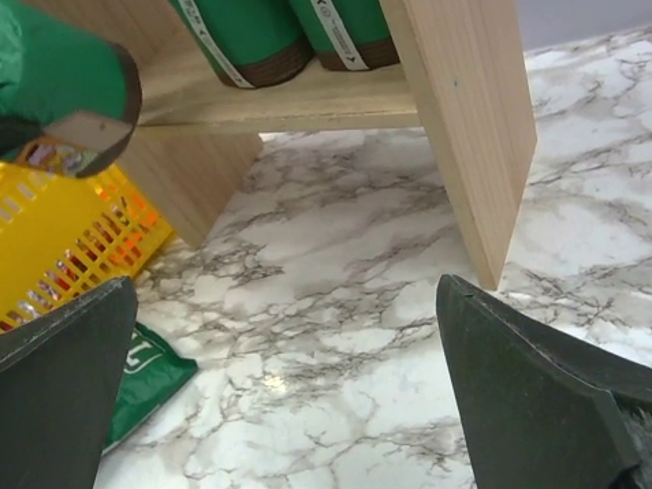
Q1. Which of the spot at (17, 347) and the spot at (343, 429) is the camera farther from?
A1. The spot at (343, 429) is more distant.

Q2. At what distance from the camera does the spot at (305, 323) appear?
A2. It's 56.0 cm away.

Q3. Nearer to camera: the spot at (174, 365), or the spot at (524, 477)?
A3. The spot at (524, 477) is nearer.

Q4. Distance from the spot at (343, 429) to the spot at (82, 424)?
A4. ~38.5 cm

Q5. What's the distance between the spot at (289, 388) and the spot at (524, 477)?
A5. Looks like 44.3 cm.

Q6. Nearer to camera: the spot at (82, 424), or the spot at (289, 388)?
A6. The spot at (82, 424) sits closer.

